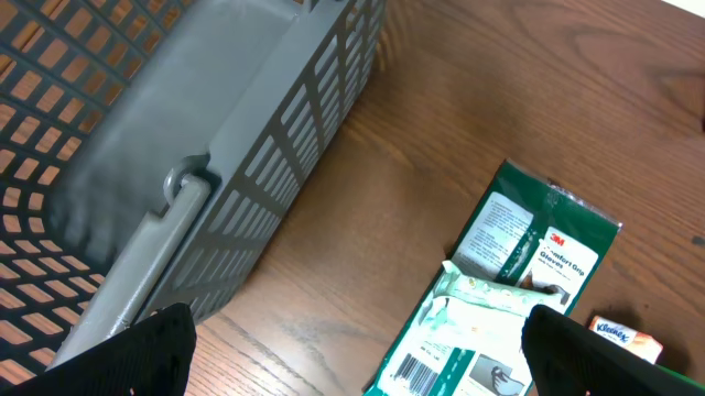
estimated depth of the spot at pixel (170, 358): 8.7 centimeters
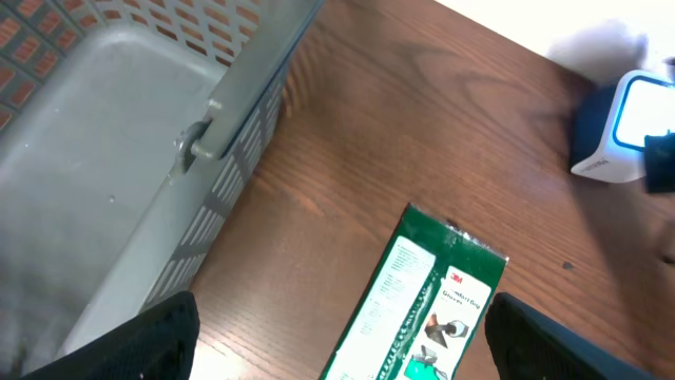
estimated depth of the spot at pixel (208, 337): 36.5 centimeters
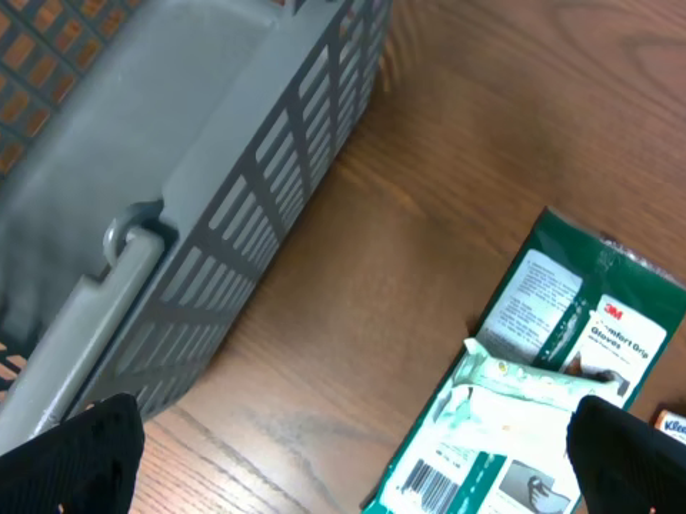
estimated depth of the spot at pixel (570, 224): 40.3 centimeters
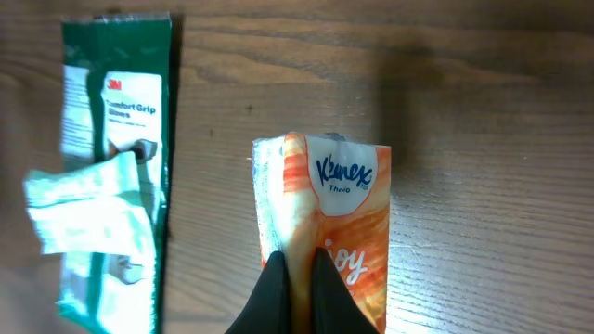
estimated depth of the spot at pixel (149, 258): 24.9 centimeters
